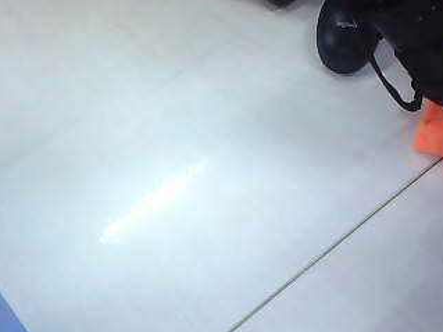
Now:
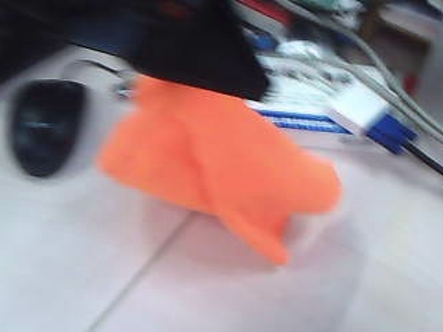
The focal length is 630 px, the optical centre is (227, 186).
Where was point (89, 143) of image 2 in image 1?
[386, 49]
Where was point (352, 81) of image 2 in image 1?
out of view
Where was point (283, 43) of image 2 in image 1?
out of view
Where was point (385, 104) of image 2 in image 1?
out of view
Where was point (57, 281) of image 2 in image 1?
[350, 162]
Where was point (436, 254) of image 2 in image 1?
out of view
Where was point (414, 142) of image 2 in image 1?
out of view
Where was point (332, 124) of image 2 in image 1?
out of view
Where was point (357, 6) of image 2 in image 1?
out of view
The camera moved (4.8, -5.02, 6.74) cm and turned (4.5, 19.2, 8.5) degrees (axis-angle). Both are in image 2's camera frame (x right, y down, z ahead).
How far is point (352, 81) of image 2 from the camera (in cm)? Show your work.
In image 1: out of view, so can't triangulate
Estimated depth: about 59.7 cm
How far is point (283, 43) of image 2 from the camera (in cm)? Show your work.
In image 1: out of view, so can't triangulate
Estimated depth: about 63.8 cm
